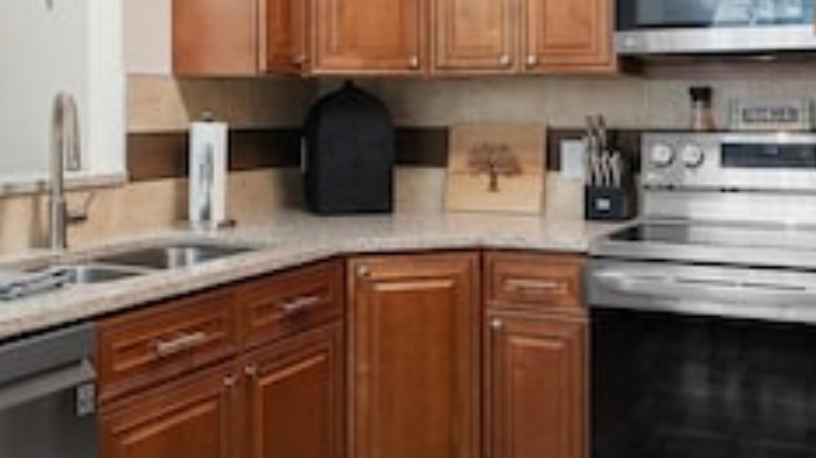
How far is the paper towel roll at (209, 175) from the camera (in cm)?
310.9
